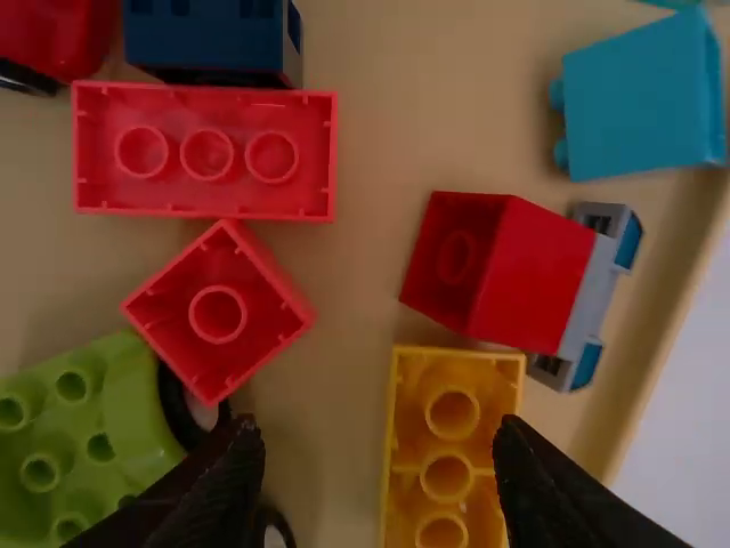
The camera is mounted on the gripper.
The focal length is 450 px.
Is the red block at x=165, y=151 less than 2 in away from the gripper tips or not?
no
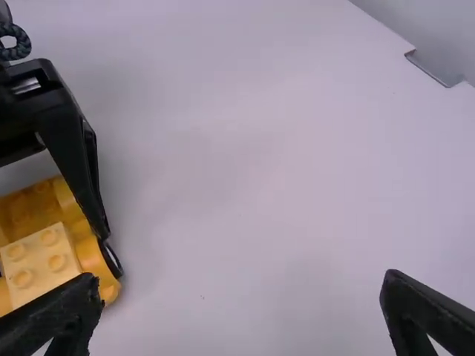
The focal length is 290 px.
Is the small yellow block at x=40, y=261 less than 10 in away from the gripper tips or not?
yes
